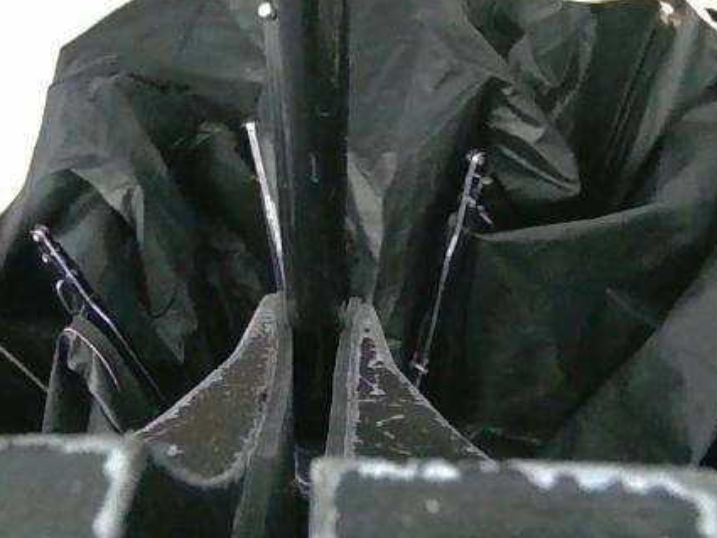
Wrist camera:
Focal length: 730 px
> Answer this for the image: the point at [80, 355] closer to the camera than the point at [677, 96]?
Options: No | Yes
Yes
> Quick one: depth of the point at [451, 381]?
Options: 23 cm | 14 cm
23 cm
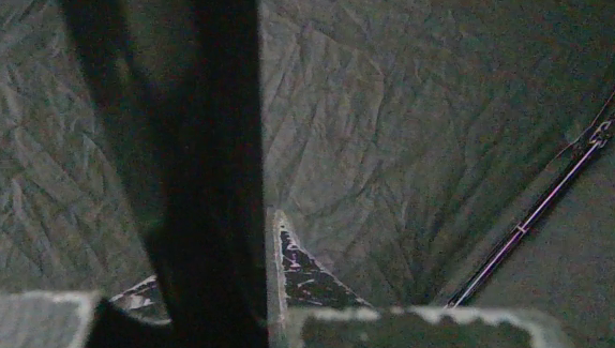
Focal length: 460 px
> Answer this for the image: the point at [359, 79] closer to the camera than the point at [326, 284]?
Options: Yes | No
No
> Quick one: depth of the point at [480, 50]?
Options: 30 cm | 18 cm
30 cm
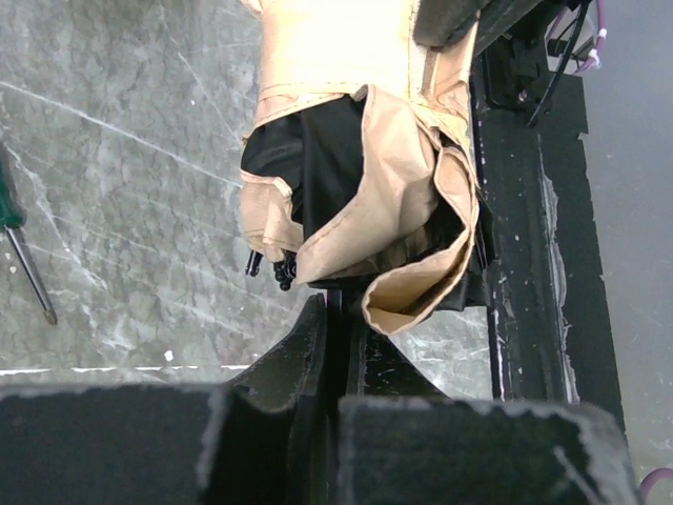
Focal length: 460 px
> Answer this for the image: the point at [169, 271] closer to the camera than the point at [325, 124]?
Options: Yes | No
No
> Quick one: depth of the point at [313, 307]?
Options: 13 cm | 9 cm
13 cm
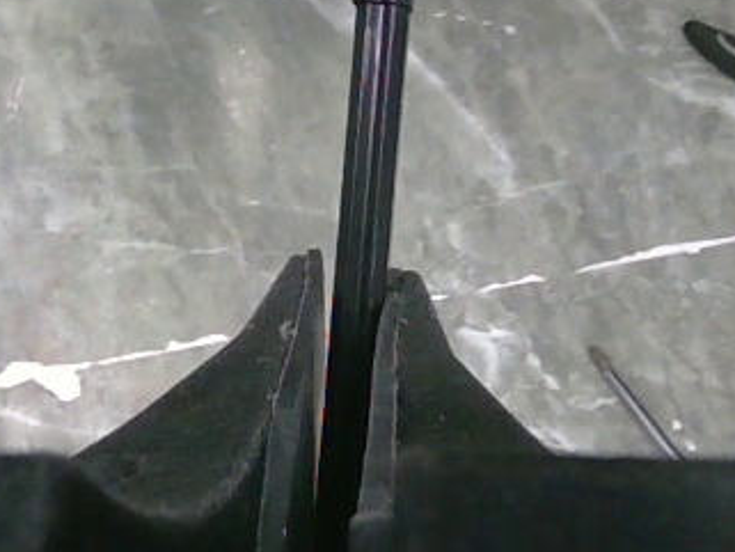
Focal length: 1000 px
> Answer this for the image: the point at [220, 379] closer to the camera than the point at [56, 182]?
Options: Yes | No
Yes
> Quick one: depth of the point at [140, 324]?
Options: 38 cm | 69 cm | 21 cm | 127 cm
38 cm
